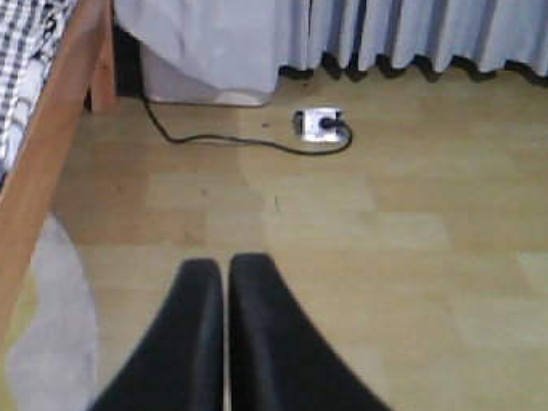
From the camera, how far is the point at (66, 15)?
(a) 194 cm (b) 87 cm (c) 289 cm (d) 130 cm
d
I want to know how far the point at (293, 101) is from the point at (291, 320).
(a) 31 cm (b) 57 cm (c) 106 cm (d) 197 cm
d
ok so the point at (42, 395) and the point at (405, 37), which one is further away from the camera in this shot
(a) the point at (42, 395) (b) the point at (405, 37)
b
